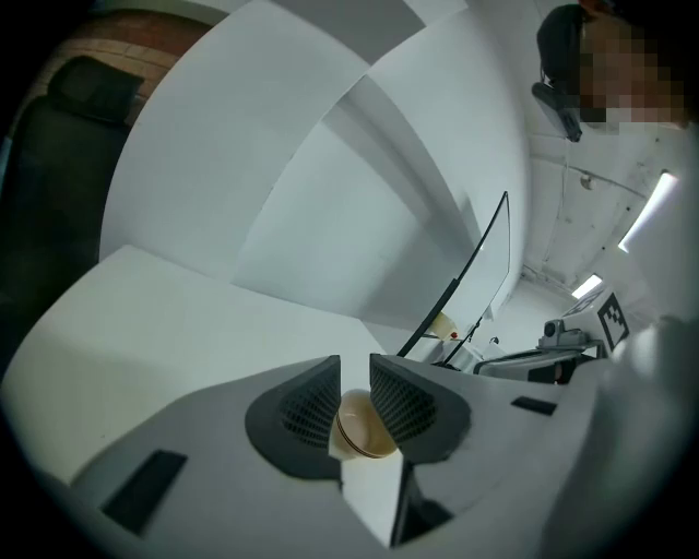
Input: How far into the scene is pixel (x=262, y=273), counting from the camera, in meters? Digits only.
Output: 0.58
Input: Which is the more faraway one, pixel (x=303, y=223) or pixel (x=393, y=416)?
Output: pixel (x=303, y=223)
Input: Does pixel (x=470, y=155) appear closer to the camera than pixel (x=435, y=277) in this picture?
Output: Yep
Input: Which is closer to where the photo was taken from, pixel (x=200, y=259) or pixel (x=383, y=164)?
Output: pixel (x=200, y=259)
Input: Measure how far pixel (x=383, y=164) and pixel (x=262, y=273) are from each other. Answer in meters. Digits only.
Output: 0.66
